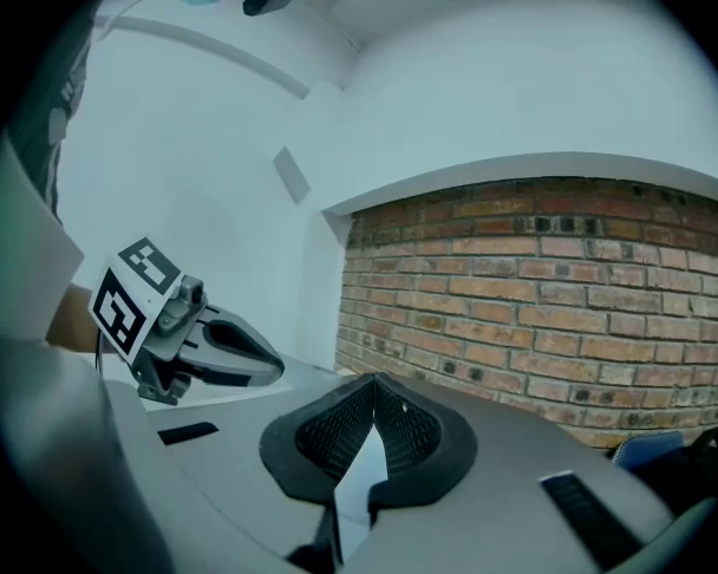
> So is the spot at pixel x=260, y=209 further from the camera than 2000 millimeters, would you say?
no
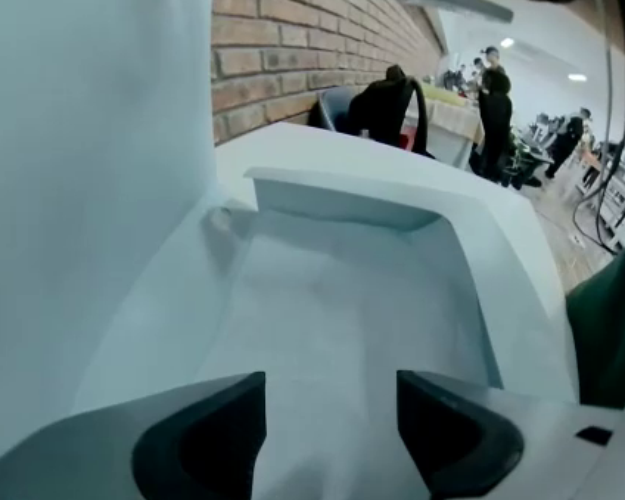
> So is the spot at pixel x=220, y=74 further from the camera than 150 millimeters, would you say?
yes
